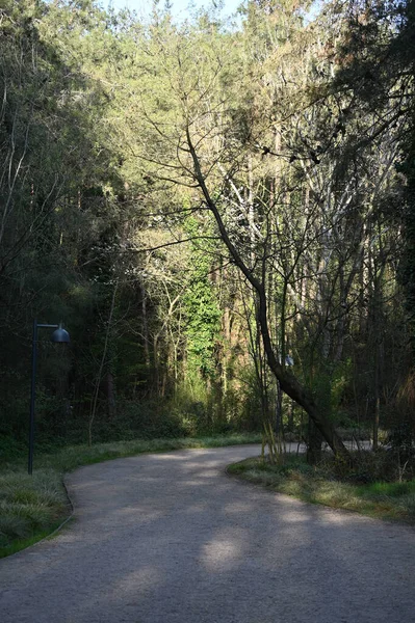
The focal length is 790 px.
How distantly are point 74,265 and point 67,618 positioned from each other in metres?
22.2

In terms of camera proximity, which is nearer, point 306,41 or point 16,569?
point 16,569

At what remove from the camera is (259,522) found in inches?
374

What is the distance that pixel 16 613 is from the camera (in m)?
5.34

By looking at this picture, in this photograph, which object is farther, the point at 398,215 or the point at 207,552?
the point at 398,215

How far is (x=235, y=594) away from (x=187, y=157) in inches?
571

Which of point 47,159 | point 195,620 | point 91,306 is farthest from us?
point 91,306

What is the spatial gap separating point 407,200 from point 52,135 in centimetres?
1216

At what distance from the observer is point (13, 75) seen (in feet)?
55.0

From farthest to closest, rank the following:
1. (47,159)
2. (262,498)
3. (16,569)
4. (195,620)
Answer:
(47,159) → (262,498) → (16,569) → (195,620)

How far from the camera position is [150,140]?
20.0 meters

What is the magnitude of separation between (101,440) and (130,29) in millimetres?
17206

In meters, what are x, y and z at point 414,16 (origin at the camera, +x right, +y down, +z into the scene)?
(2.40, -3.44, 9.21)

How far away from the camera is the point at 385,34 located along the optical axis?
33.6ft

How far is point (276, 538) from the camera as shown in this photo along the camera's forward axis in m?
8.42

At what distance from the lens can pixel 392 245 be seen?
583 inches

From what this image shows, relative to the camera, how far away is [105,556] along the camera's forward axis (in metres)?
7.39

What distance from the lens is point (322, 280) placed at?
16031 millimetres

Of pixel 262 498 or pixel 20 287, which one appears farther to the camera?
pixel 20 287

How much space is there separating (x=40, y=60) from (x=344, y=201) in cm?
1161

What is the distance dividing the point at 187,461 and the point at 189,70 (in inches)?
344

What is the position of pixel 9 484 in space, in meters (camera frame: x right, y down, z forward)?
(-2.79, 2.45, 11.20)

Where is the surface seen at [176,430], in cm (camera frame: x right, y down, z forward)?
(-101, 386, 2572)
